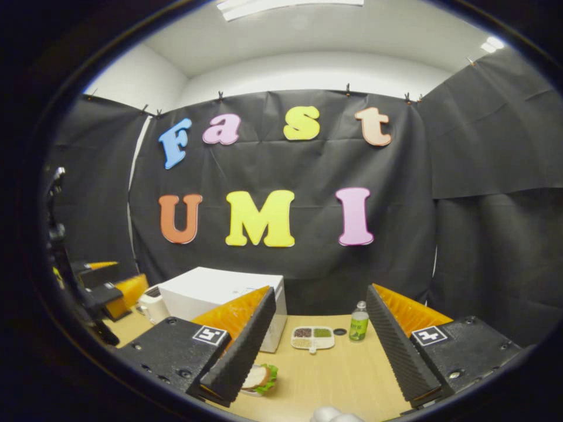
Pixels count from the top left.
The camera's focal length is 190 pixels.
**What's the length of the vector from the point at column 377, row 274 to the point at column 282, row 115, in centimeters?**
Best guess: 114 centimeters.

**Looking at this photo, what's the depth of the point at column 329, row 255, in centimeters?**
It's roughly 88 centimeters from the lens.

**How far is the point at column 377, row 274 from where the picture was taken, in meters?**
0.82 meters or so.

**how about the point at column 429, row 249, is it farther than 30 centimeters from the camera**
yes

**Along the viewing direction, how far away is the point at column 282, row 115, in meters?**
Its depth is about 0.96 meters.

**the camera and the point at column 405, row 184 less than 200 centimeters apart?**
yes

